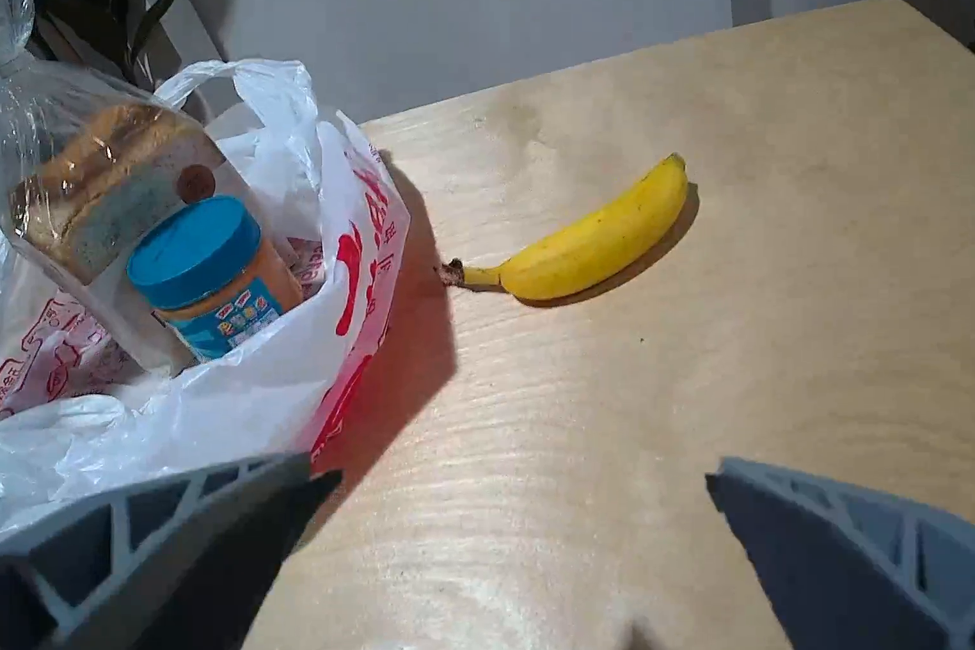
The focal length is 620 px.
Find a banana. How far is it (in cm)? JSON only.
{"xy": [602, 241], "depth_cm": 32.9}
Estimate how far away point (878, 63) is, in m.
0.429
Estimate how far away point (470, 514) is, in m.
0.268
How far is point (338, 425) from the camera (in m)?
0.306
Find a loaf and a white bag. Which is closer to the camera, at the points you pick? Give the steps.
Loaf: pixel (141, 162), depth ~ 33.8 cm
White bag: pixel (278, 391), depth ~ 26.4 cm
Compare the depths: 26.4 < 33.8
Closer: white bag
